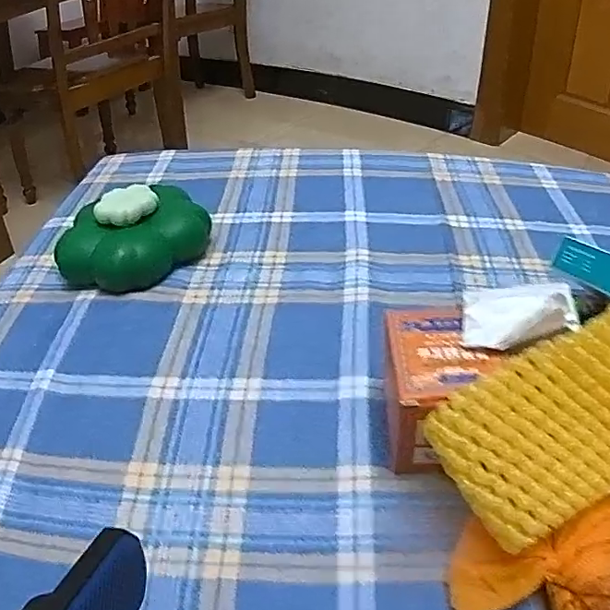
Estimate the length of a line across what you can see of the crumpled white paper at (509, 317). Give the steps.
Real span: about 4.5 cm
Edge pixels: (461, 322), (578, 311)
Apparent span = sqrt((578 - 461)^2 + (322 - 311)^2) = 118 px
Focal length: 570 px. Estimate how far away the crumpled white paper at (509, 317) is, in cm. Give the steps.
Distance = focal length * real span / apparent span = 570 * 4.5 / 118 = 21.7 cm
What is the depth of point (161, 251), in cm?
29.1
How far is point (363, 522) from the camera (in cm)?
20.4
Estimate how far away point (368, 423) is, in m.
0.238
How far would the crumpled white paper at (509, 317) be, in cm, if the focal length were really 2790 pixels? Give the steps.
Distance = focal length * real span / apparent span = 2790 * 4.5 / 118 = 106.4 cm
